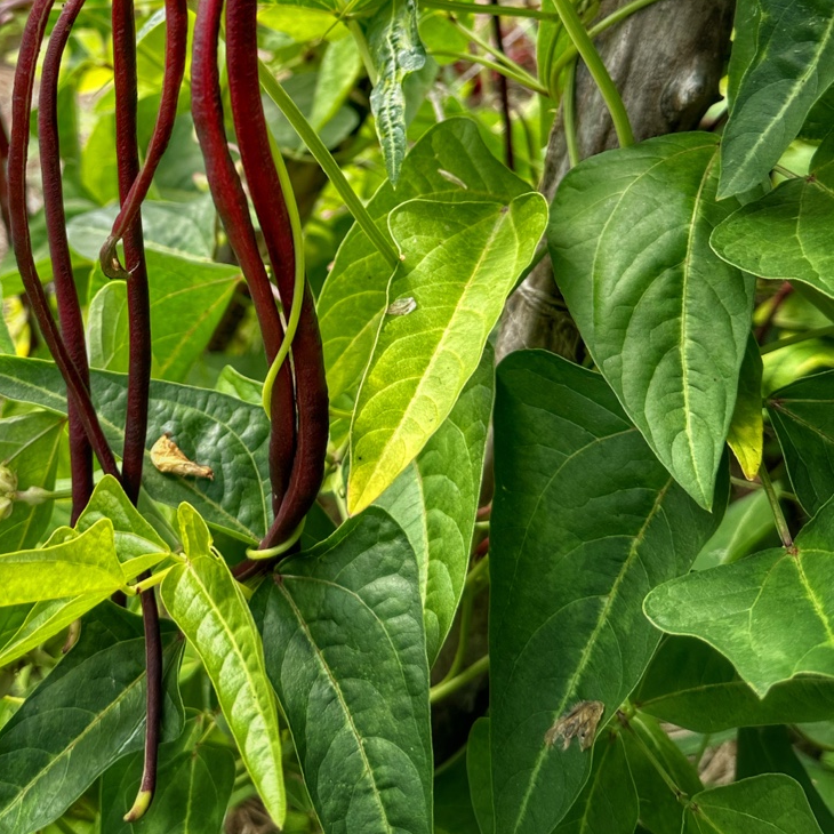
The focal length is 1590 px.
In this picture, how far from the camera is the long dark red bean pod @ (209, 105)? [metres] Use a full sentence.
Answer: The long dark red bean pod @ (209, 105) sits 0.451 metres from the camera.
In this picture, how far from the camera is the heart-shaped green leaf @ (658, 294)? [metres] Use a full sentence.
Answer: The heart-shaped green leaf @ (658, 294) sits 0.514 metres from the camera.
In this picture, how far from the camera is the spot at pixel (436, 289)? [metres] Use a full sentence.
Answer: The spot at pixel (436, 289) sits 0.534 metres from the camera.
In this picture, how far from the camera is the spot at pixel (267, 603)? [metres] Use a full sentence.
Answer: The spot at pixel (267, 603) sits 0.534 metres from the camera.
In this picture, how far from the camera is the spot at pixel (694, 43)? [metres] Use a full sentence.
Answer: The spot at pixel (694, 43) sits 0.567 metres from the camera.
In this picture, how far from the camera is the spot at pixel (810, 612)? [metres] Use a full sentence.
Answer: The spot at pixel (810, 612) sits 0.471 metres from the camera.
